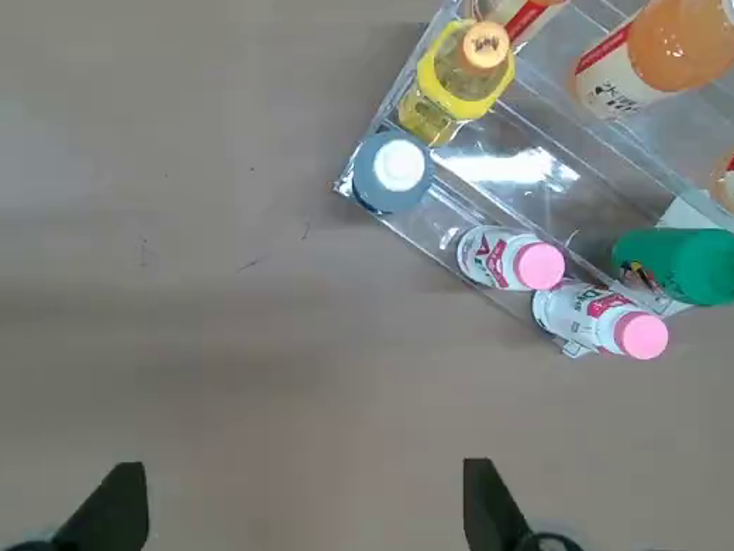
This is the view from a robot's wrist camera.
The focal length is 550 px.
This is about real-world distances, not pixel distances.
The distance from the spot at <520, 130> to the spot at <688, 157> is 16.4 cm.
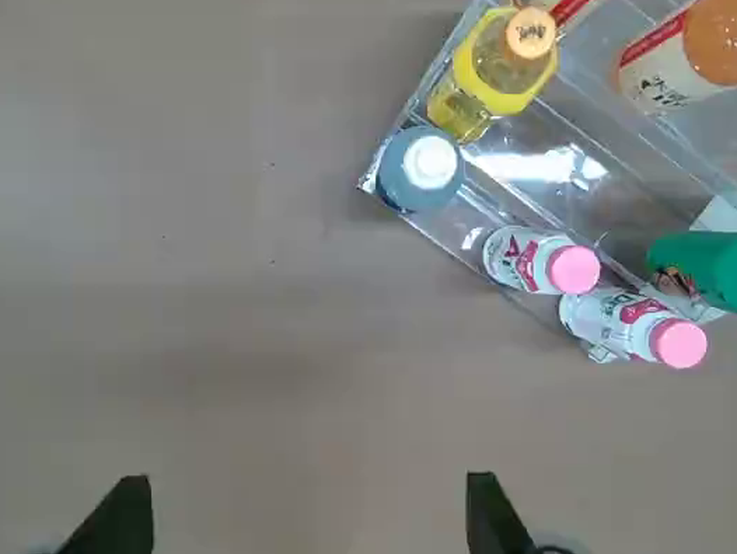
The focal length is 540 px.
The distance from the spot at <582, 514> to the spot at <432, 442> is 21.0 cm.
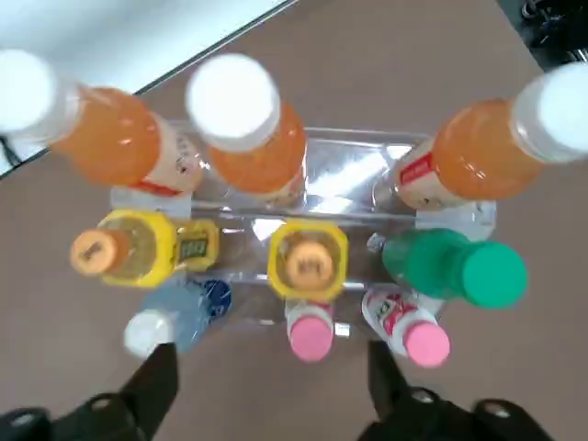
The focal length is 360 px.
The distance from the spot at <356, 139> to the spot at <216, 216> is 20.1 cm.
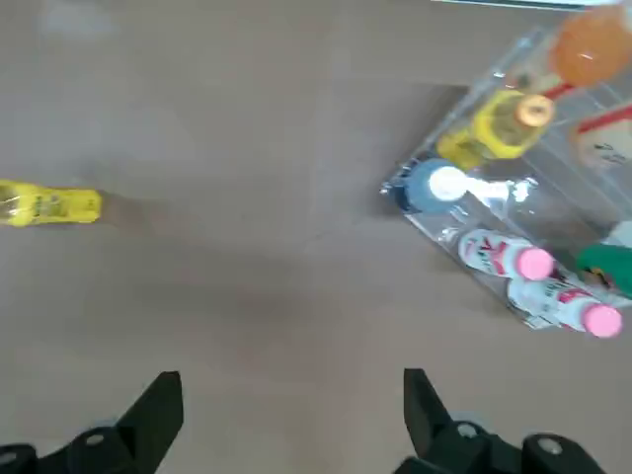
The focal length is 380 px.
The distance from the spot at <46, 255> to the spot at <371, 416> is 66.4 cm.
